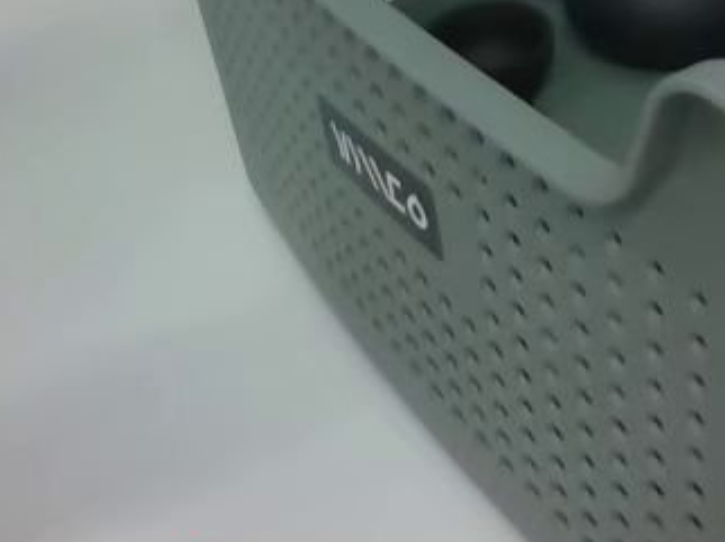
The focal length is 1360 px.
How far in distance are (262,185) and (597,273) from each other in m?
0.223

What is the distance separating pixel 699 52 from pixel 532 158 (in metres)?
0.279

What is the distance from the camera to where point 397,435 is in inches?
16.06

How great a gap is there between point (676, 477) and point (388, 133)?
10.0cm

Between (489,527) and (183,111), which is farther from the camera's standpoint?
(183,111)

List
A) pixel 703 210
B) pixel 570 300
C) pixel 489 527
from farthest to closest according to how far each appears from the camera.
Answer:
pixel 489 527 > pixel 570 300 > pixel 703 210

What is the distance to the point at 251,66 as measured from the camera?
1.306 ft

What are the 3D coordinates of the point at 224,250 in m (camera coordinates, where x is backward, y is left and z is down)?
(-0.478, 0.049, -0.007)

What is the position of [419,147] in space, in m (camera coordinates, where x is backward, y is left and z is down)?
(-0.303, -0.013, -0.028)

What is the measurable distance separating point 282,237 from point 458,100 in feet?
0.729

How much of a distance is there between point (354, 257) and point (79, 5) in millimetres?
293

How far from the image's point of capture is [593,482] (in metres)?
0.307

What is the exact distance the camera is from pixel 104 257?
486mm

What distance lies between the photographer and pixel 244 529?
0.391 metres

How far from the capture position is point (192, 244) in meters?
0.484

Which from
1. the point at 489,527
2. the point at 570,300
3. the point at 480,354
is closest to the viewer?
the point at 570,300

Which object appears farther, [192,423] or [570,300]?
[192,423]

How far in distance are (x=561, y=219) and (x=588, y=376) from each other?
0.134ft

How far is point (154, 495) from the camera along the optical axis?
404 mm

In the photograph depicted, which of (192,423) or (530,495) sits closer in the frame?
(530,495)

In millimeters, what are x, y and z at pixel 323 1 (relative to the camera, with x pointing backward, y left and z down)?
(-298, 9, -60)

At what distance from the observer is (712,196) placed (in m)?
0.212

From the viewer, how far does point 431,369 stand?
36.4 centimetres
